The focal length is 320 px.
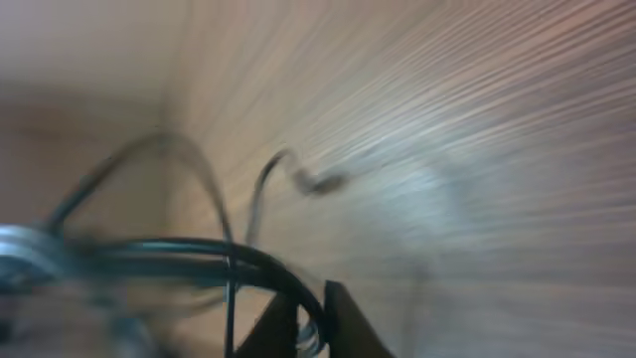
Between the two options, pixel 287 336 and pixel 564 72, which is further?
pixel 564 72

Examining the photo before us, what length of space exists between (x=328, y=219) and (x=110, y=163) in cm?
75.5

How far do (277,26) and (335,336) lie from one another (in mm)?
293

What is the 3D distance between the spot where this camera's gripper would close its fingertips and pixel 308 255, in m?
0.159

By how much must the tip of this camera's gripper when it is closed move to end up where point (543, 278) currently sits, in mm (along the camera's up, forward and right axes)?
(-3, 25, 86)

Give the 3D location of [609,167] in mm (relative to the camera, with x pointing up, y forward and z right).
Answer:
(3, 105, 97)

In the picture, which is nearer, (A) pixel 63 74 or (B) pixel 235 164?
(B) pixel 235 164

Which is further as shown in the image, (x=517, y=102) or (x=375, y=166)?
(x=375, y=166)

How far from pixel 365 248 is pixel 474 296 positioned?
0.232 feet

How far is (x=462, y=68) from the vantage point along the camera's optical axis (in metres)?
0.148

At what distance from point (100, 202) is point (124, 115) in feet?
0.749

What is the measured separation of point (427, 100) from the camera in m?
0.163

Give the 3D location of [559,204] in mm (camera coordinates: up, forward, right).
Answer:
(-10, 116, 89)

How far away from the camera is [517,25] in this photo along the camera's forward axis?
0.421 feet

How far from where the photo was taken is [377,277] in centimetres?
19.1

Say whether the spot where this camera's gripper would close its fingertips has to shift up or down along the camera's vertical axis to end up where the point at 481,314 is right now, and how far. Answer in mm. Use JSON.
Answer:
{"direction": "down", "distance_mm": 25}

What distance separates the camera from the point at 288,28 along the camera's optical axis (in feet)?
0.921

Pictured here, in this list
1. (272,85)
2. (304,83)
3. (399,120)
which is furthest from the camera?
(272,85)

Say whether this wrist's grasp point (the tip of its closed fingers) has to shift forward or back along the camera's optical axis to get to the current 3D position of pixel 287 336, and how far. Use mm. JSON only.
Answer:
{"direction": "back", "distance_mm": 31}

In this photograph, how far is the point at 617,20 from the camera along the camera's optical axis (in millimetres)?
104

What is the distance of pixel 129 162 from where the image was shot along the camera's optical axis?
806 mm

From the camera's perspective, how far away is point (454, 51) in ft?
0.495

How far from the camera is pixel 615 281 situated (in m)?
0.103

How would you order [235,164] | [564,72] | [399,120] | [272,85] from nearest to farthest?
[564,72] < [399,120] < [272,85] < [235,164]

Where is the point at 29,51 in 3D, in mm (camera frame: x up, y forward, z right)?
(240, 604, -540)

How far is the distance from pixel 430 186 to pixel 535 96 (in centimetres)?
5.9

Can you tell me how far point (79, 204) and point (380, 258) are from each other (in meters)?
0.795
